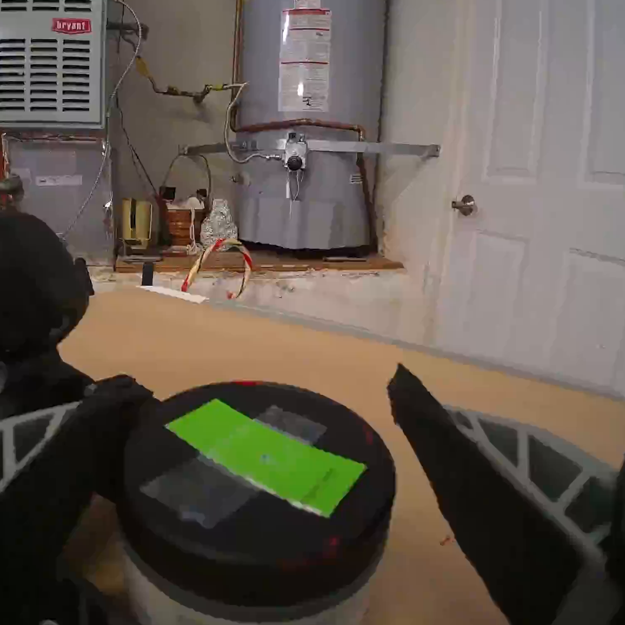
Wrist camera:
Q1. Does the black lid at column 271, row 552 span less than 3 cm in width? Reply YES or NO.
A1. NO

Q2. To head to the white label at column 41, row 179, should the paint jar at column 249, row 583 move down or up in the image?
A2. up

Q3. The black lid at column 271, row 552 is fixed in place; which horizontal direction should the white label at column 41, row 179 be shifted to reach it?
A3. right

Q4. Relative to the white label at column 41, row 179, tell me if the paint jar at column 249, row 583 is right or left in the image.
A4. right

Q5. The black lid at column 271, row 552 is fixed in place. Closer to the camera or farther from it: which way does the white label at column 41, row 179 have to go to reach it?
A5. closer

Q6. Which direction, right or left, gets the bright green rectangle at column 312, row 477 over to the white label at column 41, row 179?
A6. left

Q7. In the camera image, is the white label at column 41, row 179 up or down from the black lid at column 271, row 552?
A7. up

